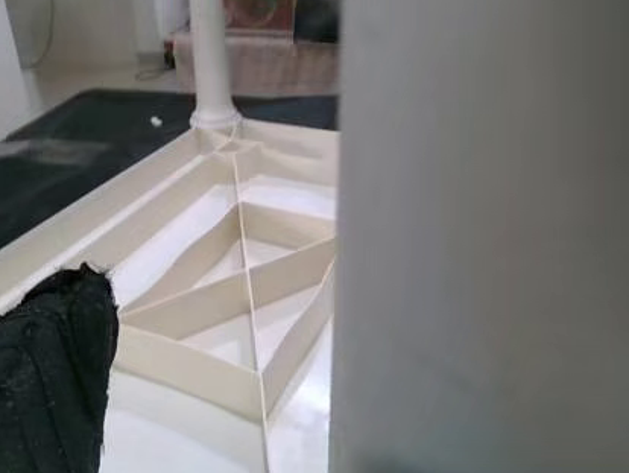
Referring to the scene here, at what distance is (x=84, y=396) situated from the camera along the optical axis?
8.3cm

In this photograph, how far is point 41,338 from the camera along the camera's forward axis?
0.256ft

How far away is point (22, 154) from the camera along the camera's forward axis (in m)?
0.640

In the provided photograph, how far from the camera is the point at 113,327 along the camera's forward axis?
0.314 ft

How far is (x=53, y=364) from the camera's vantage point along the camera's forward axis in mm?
78

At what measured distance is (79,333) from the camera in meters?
0.085

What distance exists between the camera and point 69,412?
79mm

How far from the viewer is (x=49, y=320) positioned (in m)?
0.082

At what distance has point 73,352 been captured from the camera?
8.3cm

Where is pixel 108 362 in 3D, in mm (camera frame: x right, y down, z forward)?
(-31, 19, 92)
